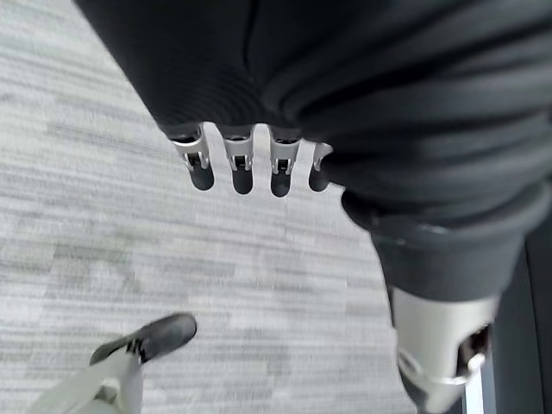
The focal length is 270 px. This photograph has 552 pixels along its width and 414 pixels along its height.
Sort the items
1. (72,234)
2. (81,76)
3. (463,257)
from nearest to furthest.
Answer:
(463,257), (72,234), (81,76)

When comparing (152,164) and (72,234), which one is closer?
(72,234)

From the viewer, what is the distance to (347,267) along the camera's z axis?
30.30 inches

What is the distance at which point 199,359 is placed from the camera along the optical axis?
0.591 metres

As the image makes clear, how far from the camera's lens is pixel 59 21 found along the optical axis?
23.41 inches

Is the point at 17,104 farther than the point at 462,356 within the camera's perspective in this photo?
Yes

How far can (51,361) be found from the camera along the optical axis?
496 millimetres

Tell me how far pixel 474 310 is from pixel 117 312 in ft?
2.068

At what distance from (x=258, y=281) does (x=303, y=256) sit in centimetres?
14.0

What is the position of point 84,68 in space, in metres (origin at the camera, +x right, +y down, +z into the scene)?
(-0.439, -0.345, 0.598)

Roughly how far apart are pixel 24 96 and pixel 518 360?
137.9cm

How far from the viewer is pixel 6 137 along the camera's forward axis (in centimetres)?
52.3

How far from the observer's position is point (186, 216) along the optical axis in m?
0.624

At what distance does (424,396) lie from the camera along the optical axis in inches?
3.59

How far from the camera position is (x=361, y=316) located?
2.510 feet

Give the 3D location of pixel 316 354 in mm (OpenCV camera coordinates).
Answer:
(91, 339, 697)

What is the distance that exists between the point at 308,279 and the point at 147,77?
0.689m

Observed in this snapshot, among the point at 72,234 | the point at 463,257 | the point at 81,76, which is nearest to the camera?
the point at 463,257

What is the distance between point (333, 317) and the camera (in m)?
0.729

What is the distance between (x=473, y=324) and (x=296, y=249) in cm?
65.1

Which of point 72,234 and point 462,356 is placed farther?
point 72,234

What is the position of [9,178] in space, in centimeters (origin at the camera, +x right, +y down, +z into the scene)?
(-52.5, -8.7, 51.4)

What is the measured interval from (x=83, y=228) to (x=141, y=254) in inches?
4.64
